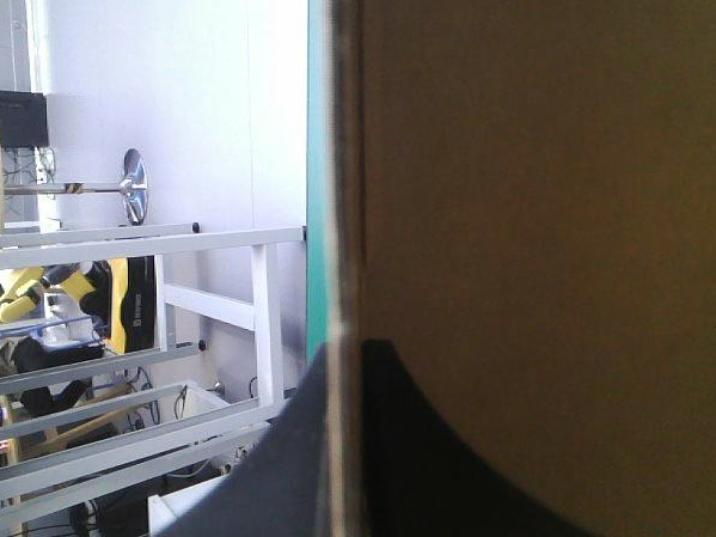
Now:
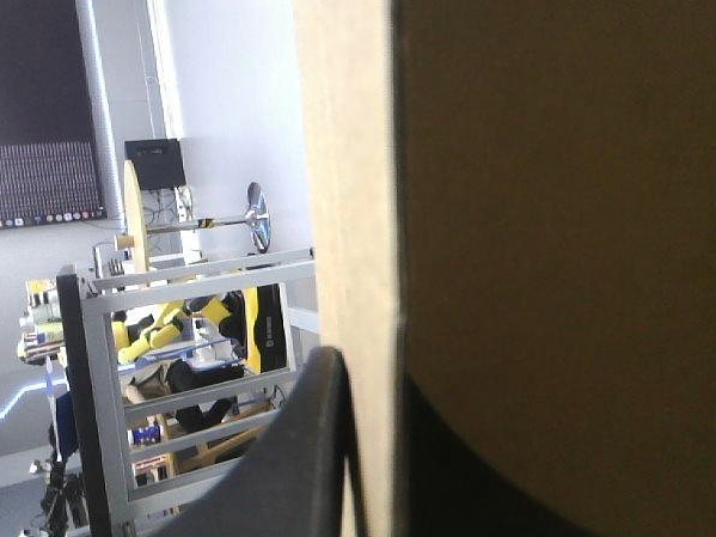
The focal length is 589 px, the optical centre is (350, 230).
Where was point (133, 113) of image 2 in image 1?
out of view
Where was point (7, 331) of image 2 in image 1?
out of view
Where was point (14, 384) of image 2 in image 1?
out of view
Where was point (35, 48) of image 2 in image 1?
out of view
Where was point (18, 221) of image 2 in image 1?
out of view
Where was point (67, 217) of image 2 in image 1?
out of view
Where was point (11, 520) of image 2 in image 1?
out of view
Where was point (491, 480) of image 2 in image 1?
on the gripper
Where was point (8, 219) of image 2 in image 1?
out of view
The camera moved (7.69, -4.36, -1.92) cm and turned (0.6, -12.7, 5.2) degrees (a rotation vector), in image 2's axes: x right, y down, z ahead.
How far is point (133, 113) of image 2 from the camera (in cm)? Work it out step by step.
In image 1: out of view, so can't triangulate
Depth ≈ 430.7 cm
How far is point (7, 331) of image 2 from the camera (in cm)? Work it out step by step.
In image 1: out of view, so can't triangulate
Depth ≈ 412.6 cm
